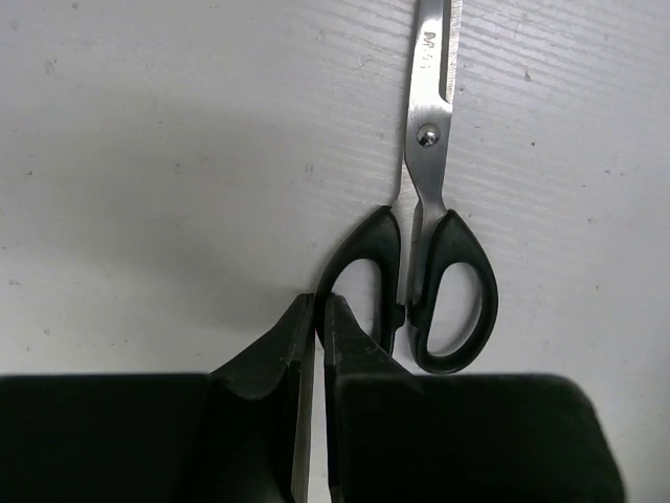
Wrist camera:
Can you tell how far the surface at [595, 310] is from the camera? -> 0.159 m
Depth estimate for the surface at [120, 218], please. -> 0.135 m
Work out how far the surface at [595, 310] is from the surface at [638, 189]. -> 0.048 m
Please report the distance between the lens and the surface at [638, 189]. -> 0.142 m
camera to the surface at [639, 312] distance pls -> 0.160 m
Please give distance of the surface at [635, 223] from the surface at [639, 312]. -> 0.038 m
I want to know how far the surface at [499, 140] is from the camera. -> 0.133 m
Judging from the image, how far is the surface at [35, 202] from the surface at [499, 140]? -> 0.153 m
